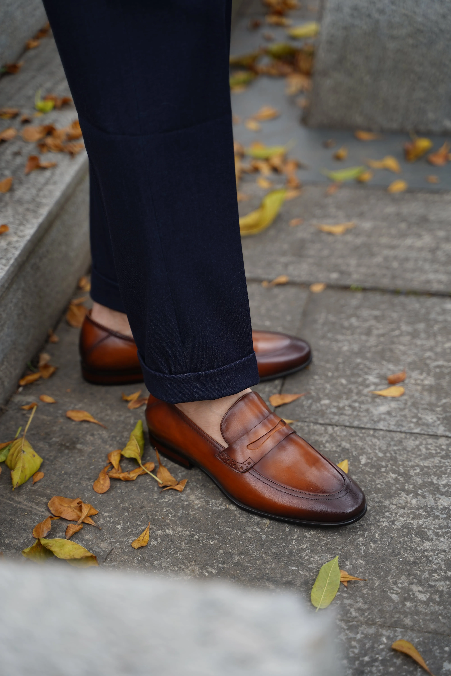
<question>What is the real-world size of the brown leather penny loafer located at (126, 367) at its longest in m?</question>
<answer>0.290</answer>
<question>How far does the camera sit from the brown leather penny loafer located at (126, 367) in m?</question>
<answer>1.130</answer>
